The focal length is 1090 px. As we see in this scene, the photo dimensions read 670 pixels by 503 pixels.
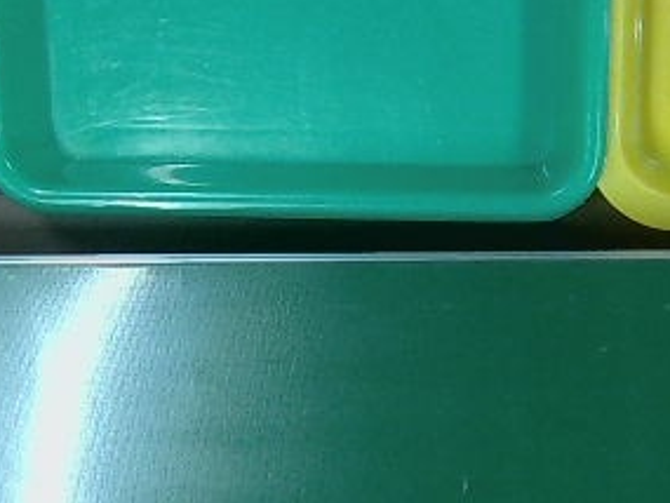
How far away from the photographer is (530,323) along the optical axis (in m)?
0.402

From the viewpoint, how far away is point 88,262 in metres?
0.426

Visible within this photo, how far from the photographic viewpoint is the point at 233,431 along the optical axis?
0.425 m

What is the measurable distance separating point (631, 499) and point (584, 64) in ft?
0.558

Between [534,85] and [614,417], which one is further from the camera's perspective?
[534,85]

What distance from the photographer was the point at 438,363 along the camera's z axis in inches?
16.13

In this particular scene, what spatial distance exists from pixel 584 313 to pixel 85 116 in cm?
22.7

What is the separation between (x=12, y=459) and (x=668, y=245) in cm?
27.8

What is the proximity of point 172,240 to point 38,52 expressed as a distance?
0.092 meters

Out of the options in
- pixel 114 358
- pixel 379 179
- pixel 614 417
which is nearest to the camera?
pixel 614 417

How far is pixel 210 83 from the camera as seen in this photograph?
0.475 m

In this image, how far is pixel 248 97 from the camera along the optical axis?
0.473 m

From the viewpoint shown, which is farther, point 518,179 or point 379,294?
point 518,179

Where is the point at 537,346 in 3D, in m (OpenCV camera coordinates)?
(0.075, 0.035, 0.403)

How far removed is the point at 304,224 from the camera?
0.469m

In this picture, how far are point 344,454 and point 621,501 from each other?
109 mm

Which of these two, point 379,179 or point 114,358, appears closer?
point 114,358

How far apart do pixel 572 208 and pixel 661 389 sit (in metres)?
0.081

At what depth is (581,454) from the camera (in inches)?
15.94

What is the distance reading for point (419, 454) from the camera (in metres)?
0.415

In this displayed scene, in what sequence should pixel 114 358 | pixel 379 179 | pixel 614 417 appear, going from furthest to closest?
pixel 379 179 > pixel 114 358 > pixel 614 417

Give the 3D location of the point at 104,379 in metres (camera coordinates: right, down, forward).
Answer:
(-0.087, 0.049, 0.431)

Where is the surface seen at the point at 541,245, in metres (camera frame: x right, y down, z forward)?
(0.088, -0.003, 0.462)
